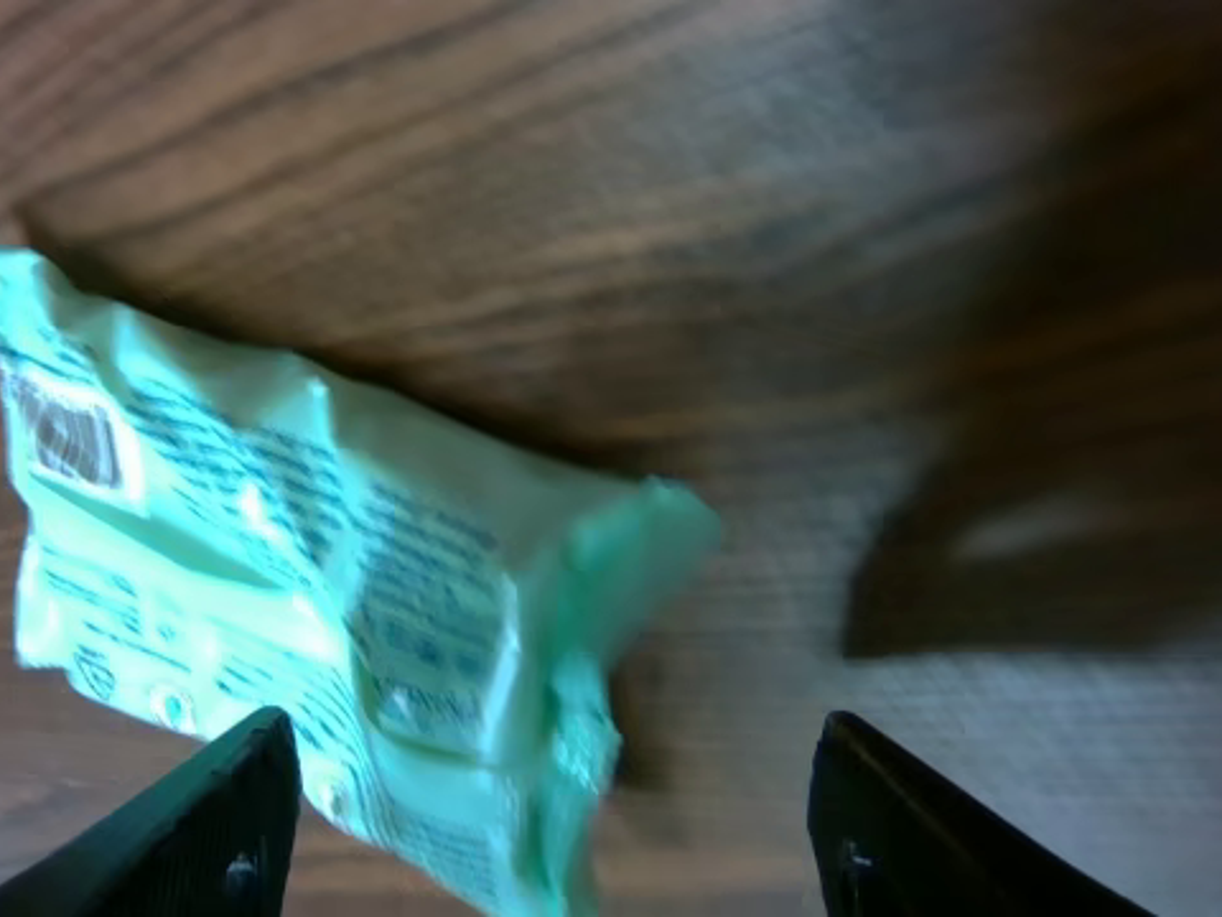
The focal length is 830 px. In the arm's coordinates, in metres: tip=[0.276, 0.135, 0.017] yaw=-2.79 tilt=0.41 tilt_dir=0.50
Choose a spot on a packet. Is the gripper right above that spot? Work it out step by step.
Packet: at (311, 556)
Where the gripper would land: (548, 758)
Error right in the picture ≈ -0.030 m
Error up in the picture ≈ 0.020 m
Picture right, in the arm's axes = (cos(yaw), sin(yaw)) = (cos(-2.79), sin(-2.79)) = (-0.939, -0.344)
Picture up, in the arm's axes = (-sin(yaw), cos(yaw)) = (0.344, -0.939)
Move = error right × picture right + error up × picture up = -0.030 × (-0.939, -0.344) + 0.020 × (0.344, -0.939) = (0.035, -0.008) m
New position = tip + move = (0.276, 0.135) + (0.035, -0.008) = (0.311, 0.127) m
Length of the move = √(0.035² + (-0.008)²) = 0.036 m
Lined up (within 0.02 m)? 0.036 ≥ 0.02, so no
